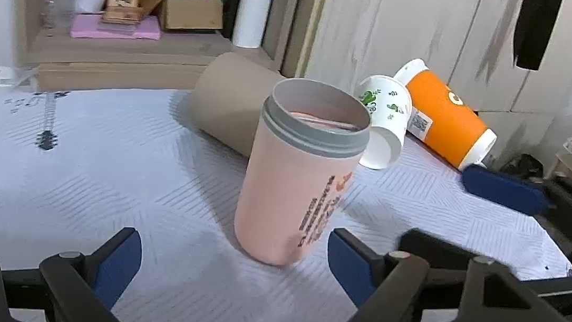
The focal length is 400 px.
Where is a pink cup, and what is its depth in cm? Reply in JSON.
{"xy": [303, 163], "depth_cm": 19.8}
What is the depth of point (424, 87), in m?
0.410
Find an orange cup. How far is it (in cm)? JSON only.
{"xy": [443, 123], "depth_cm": 39.3}
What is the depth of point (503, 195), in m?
0.181
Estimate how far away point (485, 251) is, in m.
0.299
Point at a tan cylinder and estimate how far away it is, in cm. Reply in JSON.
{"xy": [230, 94], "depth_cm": 31.5}
